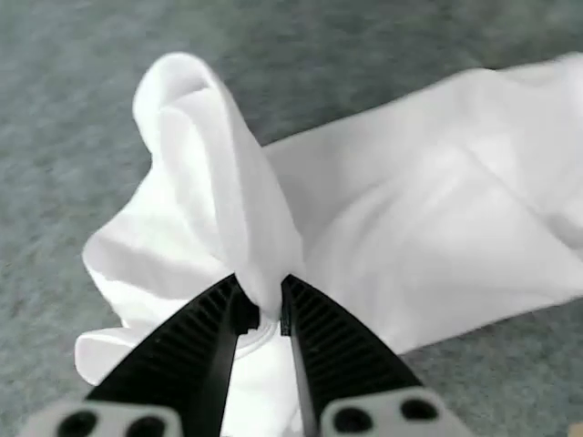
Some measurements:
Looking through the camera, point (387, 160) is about 180 millimetres away.
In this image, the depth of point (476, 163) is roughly 178 millimetres.
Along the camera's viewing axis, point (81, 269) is 215 millimetres out.
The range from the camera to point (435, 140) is 178 millimetres.
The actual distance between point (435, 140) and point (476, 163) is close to 20 millimetres.
